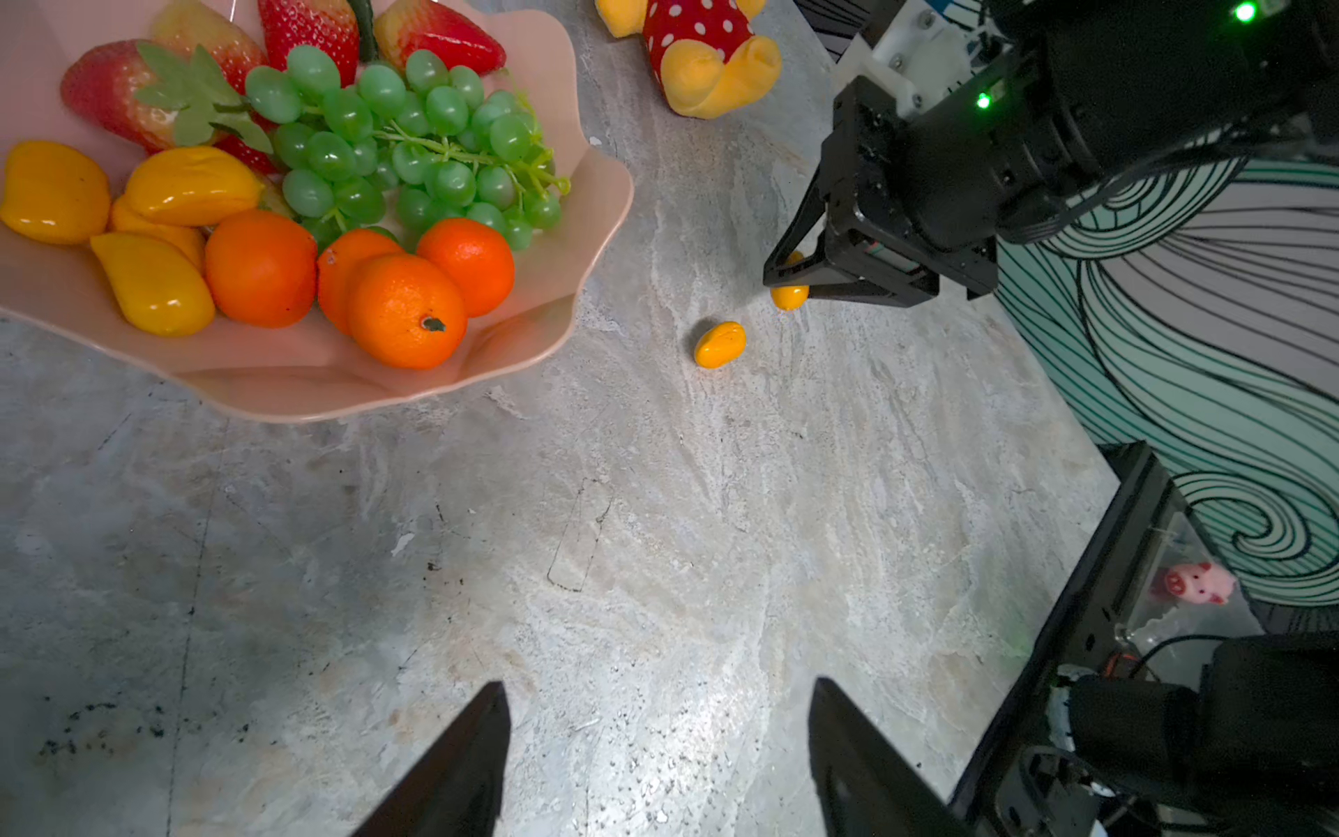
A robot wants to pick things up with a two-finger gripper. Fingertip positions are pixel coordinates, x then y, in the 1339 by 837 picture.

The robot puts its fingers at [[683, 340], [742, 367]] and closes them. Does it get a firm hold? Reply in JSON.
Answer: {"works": true}

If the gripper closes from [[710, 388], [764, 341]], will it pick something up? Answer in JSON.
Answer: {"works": false, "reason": "slips"}

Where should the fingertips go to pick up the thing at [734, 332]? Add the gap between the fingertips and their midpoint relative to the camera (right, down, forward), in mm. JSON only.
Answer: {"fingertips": [[697, 323], [727, 384]], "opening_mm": 42, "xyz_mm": [34, -46, 304]}

